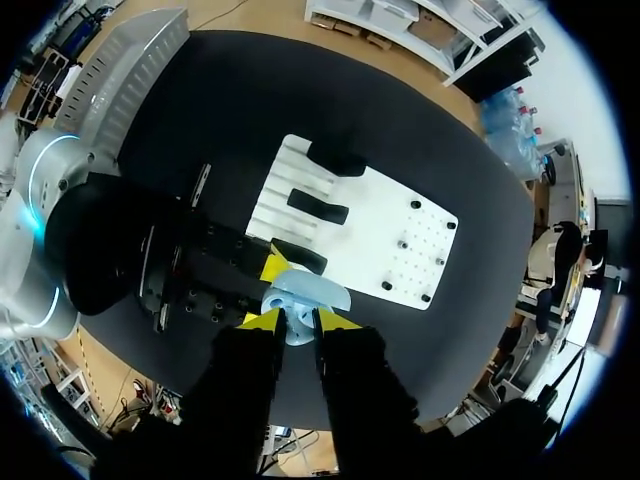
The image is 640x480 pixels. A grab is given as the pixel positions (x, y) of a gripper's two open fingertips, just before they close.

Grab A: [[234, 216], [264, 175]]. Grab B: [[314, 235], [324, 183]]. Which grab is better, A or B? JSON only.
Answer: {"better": "B", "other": "misses"}

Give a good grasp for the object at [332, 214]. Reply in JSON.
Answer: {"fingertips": [[308, 224], [321, 190]]}

